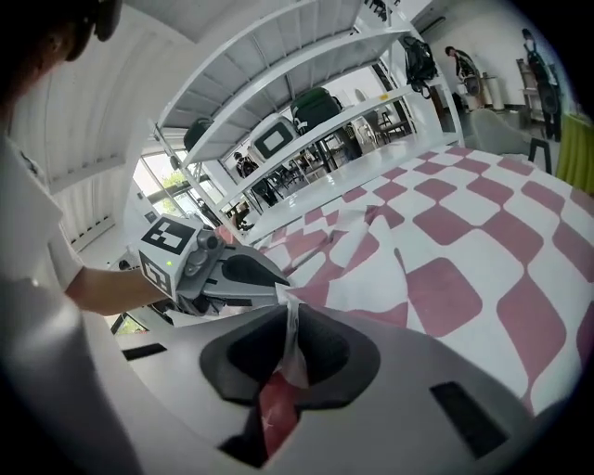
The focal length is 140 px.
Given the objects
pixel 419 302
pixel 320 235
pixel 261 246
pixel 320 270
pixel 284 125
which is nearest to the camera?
pixel 419 302

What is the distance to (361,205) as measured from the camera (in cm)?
32.7

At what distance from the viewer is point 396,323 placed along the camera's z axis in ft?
0.37

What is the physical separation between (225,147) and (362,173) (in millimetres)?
1242

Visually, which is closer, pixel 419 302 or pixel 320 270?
pixel 419 302

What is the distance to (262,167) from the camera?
839mm

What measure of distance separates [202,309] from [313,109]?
41.59 inches

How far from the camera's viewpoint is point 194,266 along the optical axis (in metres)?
0.15

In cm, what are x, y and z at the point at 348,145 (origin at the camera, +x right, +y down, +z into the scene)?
(66.7, -113.7, 154.0)

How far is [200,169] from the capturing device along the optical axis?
993 mm

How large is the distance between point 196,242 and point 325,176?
55.48 inches

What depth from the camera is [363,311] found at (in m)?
0.15

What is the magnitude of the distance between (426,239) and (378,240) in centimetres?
7.4

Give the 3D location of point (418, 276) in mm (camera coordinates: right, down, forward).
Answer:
(147, 50, 134)

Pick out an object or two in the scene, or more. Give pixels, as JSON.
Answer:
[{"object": "tablecloth", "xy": [446, 242]}]

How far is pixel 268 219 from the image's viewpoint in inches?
50.87

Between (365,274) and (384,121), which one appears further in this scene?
(384,121)

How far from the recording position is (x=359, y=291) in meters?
0.17
